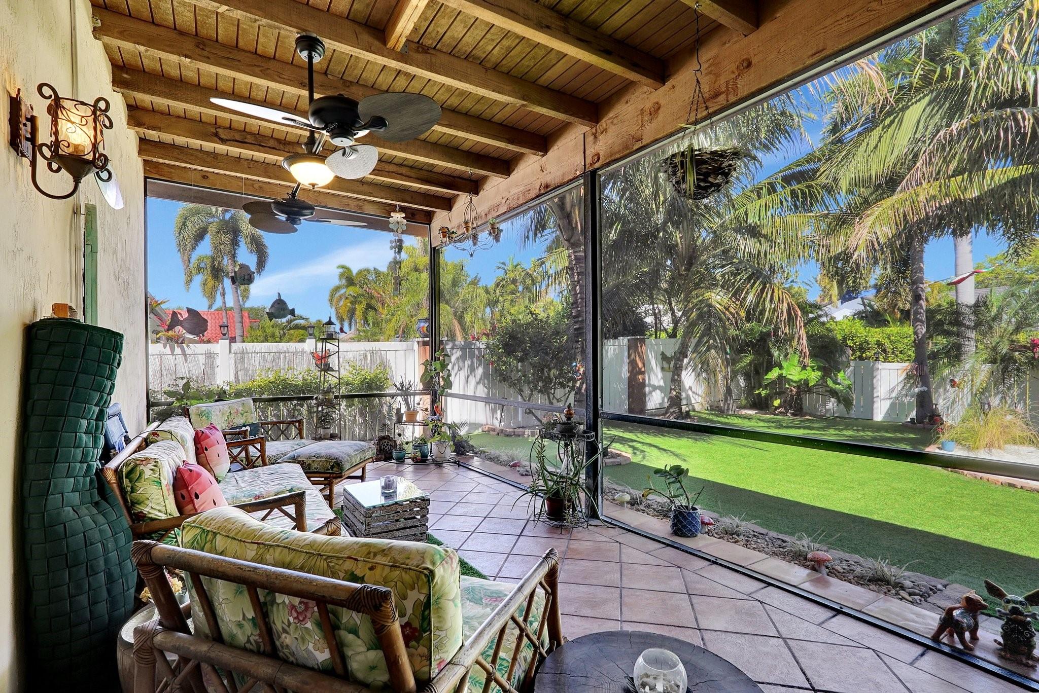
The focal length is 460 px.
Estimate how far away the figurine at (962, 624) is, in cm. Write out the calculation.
Endpoints: (931, 639), (987, 605)
Actual span ≈ 29.0 cm
Span in pixels = √((987 − 931)² + (639 − 605)²) = 66 px
Depth = focal length × actual span ÷ span in pixels = 460 × 29.0 ÷ 66 = 202.1 cm
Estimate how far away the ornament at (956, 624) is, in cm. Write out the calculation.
Endpoints: (931, 638), (988, 604)
Actual span ≈ 29.2 cm
Span in pixels = √((988 − 931)² + (638 − 604)²) = 66 px
Depth = focal length × actual span ÷ span in pixels = 460 × 29.2 ÷ 66 = 203.5 cm
